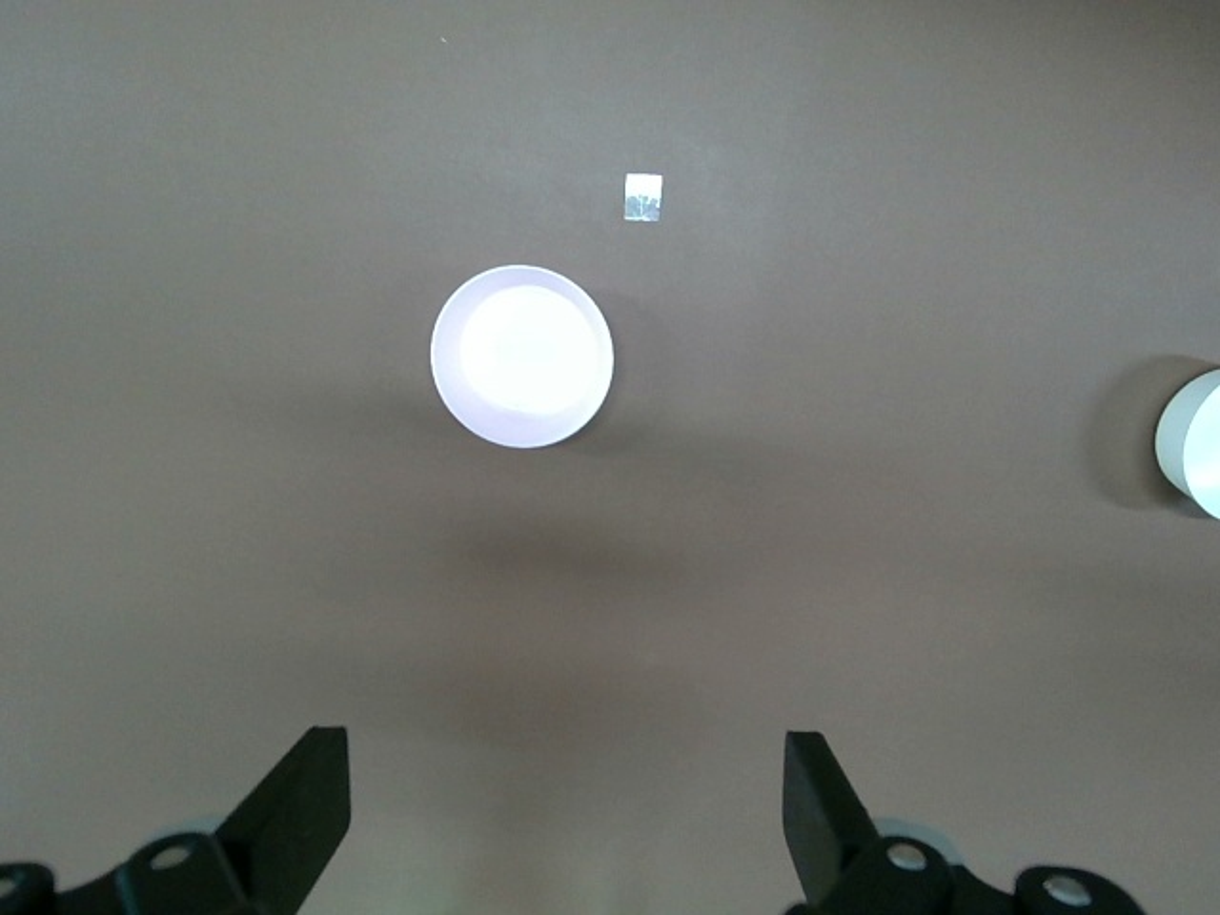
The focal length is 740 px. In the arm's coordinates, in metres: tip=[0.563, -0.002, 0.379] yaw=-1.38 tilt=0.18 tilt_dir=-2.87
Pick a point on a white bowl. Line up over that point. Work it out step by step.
White bowl: pixel (519, 355)
Spot straight below the gripper: (591, 414)
Error right in the image ≈ -0.050 m
Error up in the image ≈ 0.040 m
Image right, in the arm's axes = (cos(yaw), sin(yaw)) = (cos(-1.38), sin(-1.38)) = (0.190, -0.982)
Image up, in the arm's axes = (-sin(yaw), cos(yaw)) = (0.982, 0.190)
Move = error right × image right + error up × image up = -0.050 × (0.190, -0.982) + 0.040 × (0.982, 0.190) = (0.030, 0.057) m
Target = tip + move = (0.563, -0.002) + (0.030, 0.057) = (0.593, 0.055) m
Distance to move = √(0.030² + 0.057²) = 0.064 m
Lined up before the move (within 0.02 m)? 0.064 ≥ 0.02, so no
